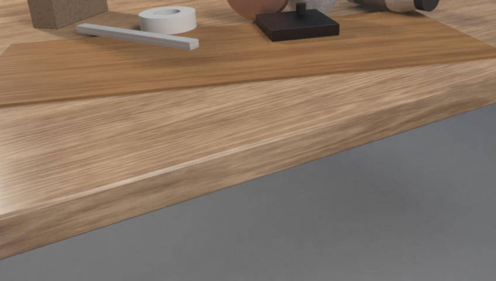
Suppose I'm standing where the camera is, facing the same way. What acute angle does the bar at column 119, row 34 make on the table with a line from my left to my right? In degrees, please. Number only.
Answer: 35
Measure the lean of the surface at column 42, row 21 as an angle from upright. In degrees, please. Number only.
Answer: 0
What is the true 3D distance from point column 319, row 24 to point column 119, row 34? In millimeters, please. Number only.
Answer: 227
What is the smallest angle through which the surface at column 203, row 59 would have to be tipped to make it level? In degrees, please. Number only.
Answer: 0
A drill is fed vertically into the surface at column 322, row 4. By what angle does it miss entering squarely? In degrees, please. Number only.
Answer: 64
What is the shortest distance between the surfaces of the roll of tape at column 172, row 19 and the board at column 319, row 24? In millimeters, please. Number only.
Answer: 73
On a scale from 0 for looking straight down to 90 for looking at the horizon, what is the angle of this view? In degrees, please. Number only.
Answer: 65
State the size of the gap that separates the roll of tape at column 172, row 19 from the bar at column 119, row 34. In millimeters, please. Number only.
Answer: 17
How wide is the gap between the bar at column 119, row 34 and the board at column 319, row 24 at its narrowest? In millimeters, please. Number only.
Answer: 77
